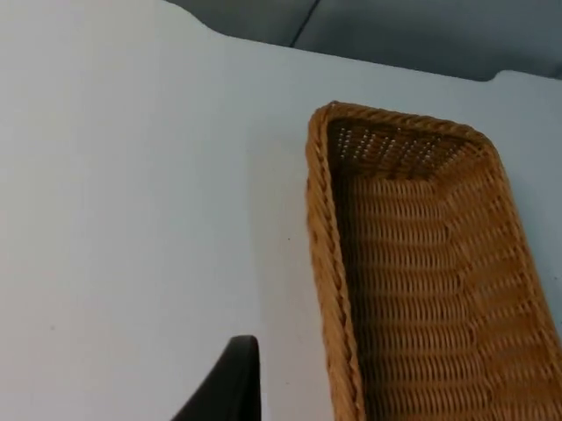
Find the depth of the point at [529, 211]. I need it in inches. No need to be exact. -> Roughly 23 inches from the viewpoint.
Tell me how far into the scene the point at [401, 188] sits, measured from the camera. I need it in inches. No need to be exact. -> 20 inches or so.
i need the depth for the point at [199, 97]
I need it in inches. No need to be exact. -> I'd estimate 19 inches.
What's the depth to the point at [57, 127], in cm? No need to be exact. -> It's about 41 centimeters away.
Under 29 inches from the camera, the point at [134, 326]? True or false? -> True.
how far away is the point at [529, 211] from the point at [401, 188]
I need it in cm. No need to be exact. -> 18 centimeters
